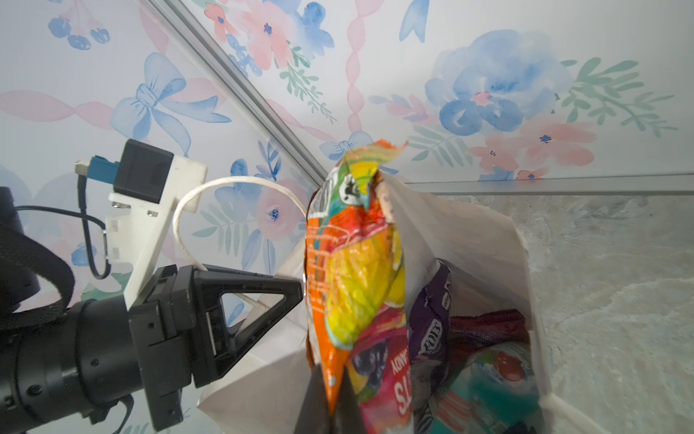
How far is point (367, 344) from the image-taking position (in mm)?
84

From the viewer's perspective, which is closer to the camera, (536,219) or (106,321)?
(106,321)

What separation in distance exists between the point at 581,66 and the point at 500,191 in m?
0.19

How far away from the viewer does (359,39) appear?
15.12 inches

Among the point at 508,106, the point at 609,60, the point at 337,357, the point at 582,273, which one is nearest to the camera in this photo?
the point at 337,357

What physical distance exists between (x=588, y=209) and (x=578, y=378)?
19.3cm

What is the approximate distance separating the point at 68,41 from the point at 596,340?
72.7 cm

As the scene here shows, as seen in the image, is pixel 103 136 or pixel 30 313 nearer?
pixel 30 313

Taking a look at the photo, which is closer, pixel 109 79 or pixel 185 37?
pixel 109 79

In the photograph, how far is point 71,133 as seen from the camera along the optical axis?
0.37 metres

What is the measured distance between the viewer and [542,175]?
438 millimetres

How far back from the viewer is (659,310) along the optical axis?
0.29 m

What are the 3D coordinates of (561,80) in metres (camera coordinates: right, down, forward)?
(0.237, -0.142, 0.330)

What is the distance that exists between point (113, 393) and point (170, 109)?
44.3 centimetres

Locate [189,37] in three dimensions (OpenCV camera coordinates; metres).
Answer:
(-0.268, -0.285, 0.467)

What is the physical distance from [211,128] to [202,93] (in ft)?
0.19

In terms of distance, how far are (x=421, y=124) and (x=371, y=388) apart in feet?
1.42

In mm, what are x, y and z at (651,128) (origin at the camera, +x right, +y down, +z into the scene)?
(334, -92, 333)

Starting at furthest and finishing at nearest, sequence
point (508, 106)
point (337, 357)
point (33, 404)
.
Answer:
point (508, 106)
point (33, 404)
point (337, 357)

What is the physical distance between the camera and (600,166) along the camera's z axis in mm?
389

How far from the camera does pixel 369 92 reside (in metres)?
0.45

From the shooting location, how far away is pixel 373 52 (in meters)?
0.39

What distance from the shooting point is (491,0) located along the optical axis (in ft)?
0.97
